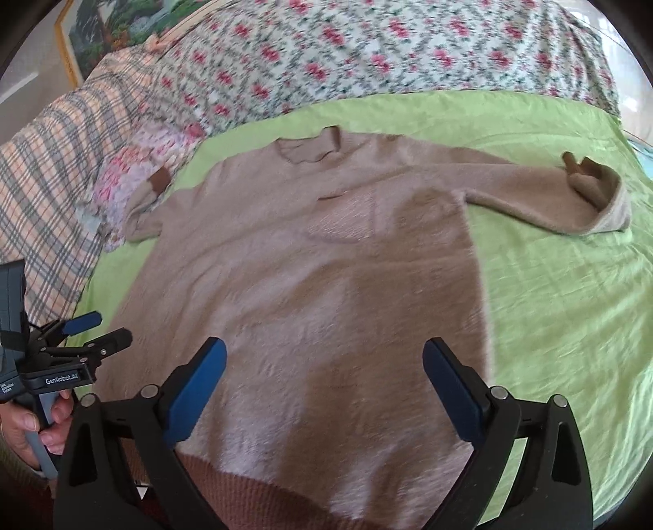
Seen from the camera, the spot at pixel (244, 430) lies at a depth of 5.8 inches.
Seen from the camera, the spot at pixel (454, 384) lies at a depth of 3.0 inches.
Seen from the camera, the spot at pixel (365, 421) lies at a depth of 5.6 inches.
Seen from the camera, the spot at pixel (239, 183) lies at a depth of 16.2 inches.
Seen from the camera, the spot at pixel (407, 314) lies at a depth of 7.4 inches.
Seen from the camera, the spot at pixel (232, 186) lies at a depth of 16.1 inches.
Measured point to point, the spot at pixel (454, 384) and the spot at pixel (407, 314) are 4.4 inches apart.
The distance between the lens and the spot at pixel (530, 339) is 5.5 inches.
